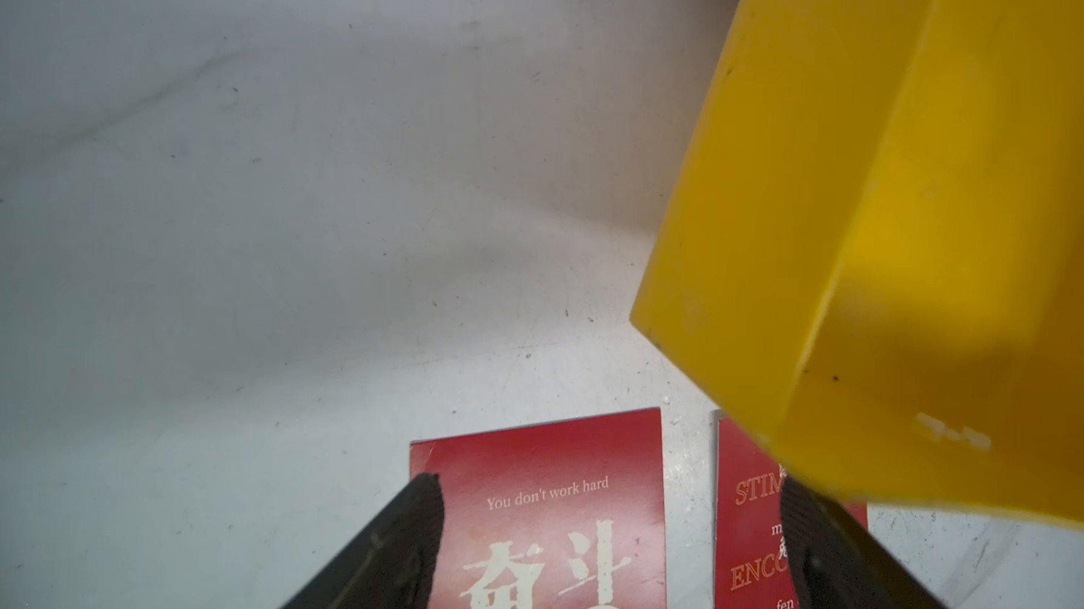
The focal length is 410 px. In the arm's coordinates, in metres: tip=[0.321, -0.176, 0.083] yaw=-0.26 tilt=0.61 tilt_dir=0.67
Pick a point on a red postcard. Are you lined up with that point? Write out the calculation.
Red postcard: pixel (552, 543)
Going straight down, the gripper lands at: (533, 397)
Error right in the picture ≈ 0.007 m
Error up in the picture ≈ -0.053 m
Picture right, in the arm's axes = (cos(yaw), sin(yaw)) = (cos(-0.26), sin(-0.26)) = (0.966, -0.257)
Picture up, in the arm's axes = (-sin(yaw), cos(yaw)) = (0.257, 0.966)
Move = error right × picture right + error up × picture up = 0.007 × (0.966, -0.257) + (-0.053) × (0.257, 0.966) = (-0.007, -0.053) m
Target = tip + move = (0.321, -0.176) + (-0.007, -0.053) = (0.314, -0.229) m
Distance to move = √((-0.007)² + (-0.053)²) = 0.053 m
Lined up (within 0.02 m)? 0.053 ≥ 0.02, so no
